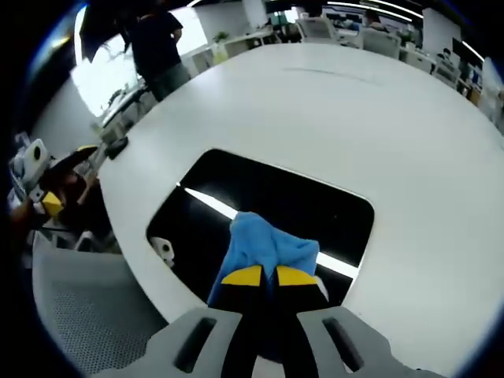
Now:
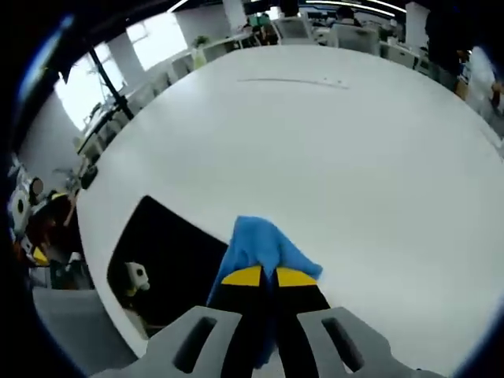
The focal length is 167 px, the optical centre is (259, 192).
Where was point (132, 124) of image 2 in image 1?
[168, 101]
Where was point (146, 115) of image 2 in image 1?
[184, 93]
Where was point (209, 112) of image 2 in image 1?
[263, 89]
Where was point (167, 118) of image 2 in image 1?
[215, 93]
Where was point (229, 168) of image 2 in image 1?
[302, 129]
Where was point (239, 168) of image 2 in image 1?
[310, 129]
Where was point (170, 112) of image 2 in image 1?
[216, 89]
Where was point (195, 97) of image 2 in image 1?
[241, 78]
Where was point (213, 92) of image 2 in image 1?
[260, 76]
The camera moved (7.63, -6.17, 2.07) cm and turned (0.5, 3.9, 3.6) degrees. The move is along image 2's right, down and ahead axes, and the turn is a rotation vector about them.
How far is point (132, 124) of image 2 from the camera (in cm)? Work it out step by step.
Same point in image 1: (168, 101)
Lens distortion: too large to triangulate
Depth by eye ≈ 44.0 cm
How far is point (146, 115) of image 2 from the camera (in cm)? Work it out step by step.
Same point in image 1: (184, 93)
Lens distortion: too large to triangulate
Depth by eye ≈ 43.9 cm
